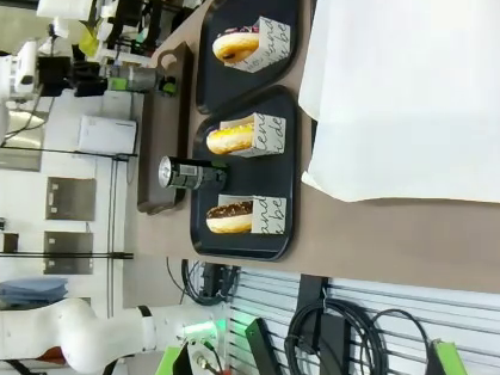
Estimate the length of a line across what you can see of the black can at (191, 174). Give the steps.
Actual size ≈ 4.9 cm
Edge pixels: (190, 189), (193, 160)
Size in the image = √((193 − 190)² + (189 − 160)²) = 29 px
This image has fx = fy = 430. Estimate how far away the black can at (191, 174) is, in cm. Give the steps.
Distance from the camera = focal length × actual size / size in the image = 430 × 4.9 / 29 = 72.7 cm
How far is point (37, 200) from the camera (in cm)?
367.4
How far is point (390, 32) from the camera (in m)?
0.436
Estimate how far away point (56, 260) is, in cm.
382.5
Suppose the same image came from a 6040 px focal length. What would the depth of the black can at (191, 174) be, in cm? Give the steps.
Distance from the camera = focal length × actual size / size in the image = 6040 × 4.9 / 29 = 1020.6 cm
